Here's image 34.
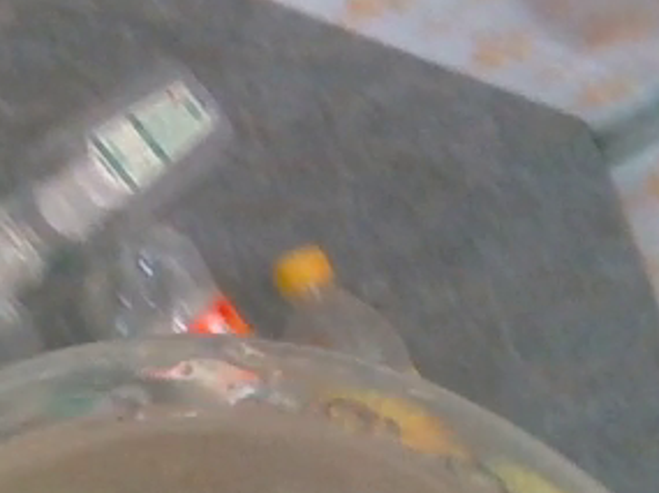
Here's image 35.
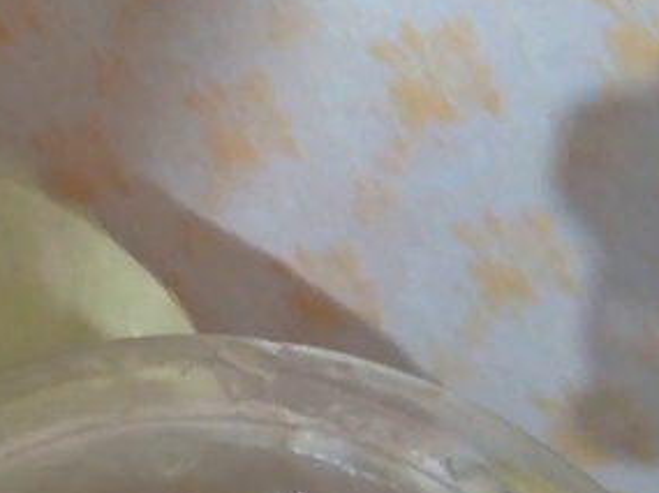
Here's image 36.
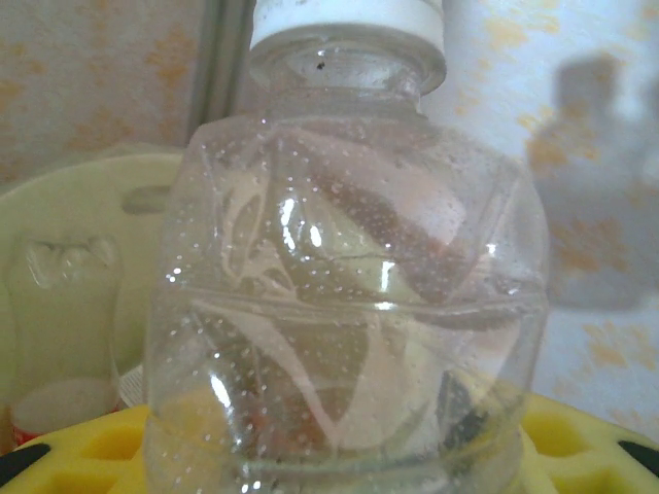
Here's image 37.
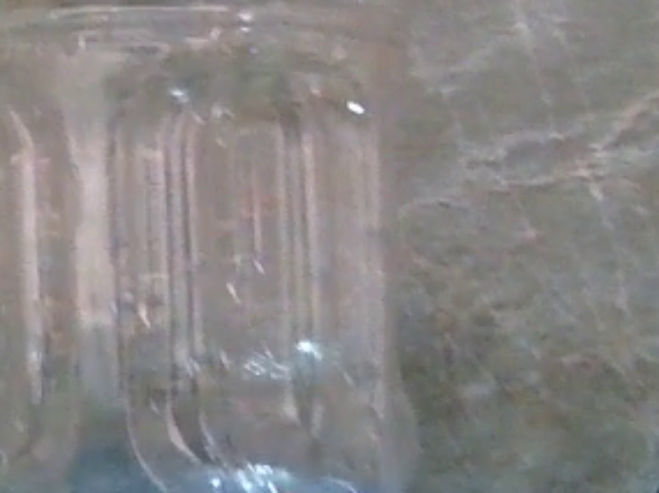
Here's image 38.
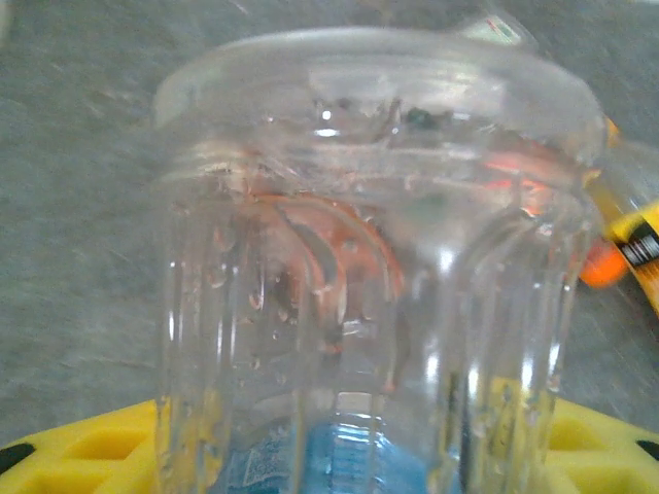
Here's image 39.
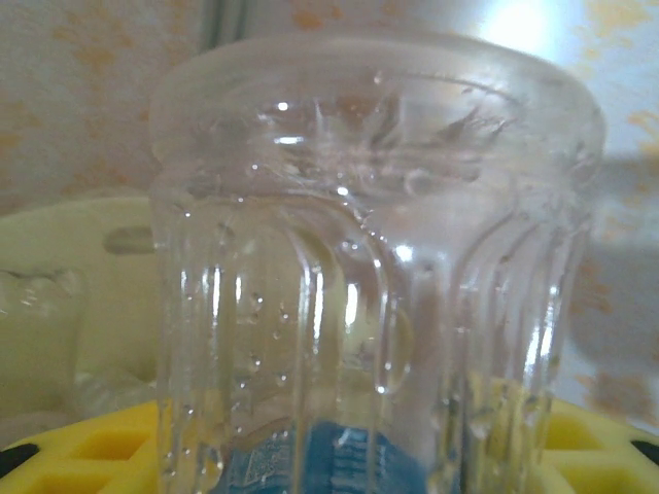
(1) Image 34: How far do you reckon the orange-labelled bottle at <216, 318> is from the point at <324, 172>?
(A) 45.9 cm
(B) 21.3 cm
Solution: (B)
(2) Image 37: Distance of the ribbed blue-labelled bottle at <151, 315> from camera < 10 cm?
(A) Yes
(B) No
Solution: (B)
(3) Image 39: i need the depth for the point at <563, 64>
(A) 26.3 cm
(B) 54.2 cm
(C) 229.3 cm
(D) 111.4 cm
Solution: (A)
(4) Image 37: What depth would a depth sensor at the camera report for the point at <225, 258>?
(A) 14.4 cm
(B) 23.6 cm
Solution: (A)
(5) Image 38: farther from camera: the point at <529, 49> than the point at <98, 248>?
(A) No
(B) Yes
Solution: (B)
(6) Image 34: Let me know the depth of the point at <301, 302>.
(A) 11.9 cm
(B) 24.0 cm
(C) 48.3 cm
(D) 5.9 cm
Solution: (C)
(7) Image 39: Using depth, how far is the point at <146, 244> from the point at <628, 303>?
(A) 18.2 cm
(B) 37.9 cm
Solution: (B)
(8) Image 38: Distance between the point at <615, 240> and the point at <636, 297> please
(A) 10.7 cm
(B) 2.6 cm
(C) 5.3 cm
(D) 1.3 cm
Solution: (C)
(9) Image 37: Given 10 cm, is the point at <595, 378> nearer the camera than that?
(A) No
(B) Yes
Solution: (A)
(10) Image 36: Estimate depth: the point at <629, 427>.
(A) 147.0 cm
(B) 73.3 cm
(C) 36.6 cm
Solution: (C)
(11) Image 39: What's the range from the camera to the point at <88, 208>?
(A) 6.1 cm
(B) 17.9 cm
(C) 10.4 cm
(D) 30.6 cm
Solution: (D)
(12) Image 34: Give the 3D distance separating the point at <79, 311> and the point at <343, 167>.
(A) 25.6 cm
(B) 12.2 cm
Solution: (A)
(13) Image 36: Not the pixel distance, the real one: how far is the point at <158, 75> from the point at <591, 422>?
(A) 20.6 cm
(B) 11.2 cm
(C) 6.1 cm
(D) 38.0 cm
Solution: (D)
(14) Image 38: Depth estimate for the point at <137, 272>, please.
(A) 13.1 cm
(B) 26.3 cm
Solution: (B)
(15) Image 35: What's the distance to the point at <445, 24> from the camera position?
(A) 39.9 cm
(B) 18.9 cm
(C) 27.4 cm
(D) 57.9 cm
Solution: (A)
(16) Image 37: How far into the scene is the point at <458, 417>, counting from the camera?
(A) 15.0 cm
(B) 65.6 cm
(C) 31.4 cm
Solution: (A)
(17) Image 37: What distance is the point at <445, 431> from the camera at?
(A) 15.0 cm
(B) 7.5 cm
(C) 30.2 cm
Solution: (A)
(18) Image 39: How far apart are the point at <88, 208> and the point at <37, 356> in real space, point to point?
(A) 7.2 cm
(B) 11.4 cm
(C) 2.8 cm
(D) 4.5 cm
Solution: (B)
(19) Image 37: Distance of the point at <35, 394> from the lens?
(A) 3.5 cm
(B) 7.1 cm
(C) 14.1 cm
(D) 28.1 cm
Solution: (C)
